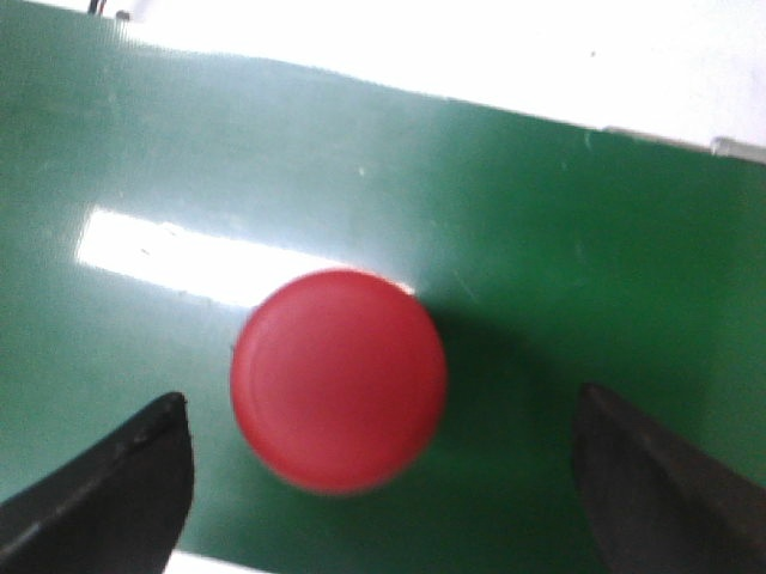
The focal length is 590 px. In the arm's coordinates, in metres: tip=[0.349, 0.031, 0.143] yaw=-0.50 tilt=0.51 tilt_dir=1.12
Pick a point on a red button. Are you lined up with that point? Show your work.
Red button: pixel (339, 370)
Going straight down, the gripper lands at: (394, 434)
Offset right in the picture ~ -0.009 m
Offset up in the picture ~ 0.013 m
Picture right, in the arm's axes = (cos(yaw), sin(yaw)) = (cos(-0.50), sin(-0.50)) = (0.878, -0.479)
Picture up, in the arm's axes = (-sin(yaw), cos(yaw)) = (0.479, 0.878)
Move = offset right * picture right + offset up * picture up = -0.009 * (0.878, -0.479) + 0.013 * (0.479, 0.878) = (-0.002, 0.016) m
New position = tip + move = (0.349, 0.031) + (-0.002, 0.016) = (0.347, 0.047) m
Length of the move = sqrt((-0.002)**2 + 0.016**2) = 0.016 m
Lined up (within 0.02 m)? 0.016 < 0.02, so yes
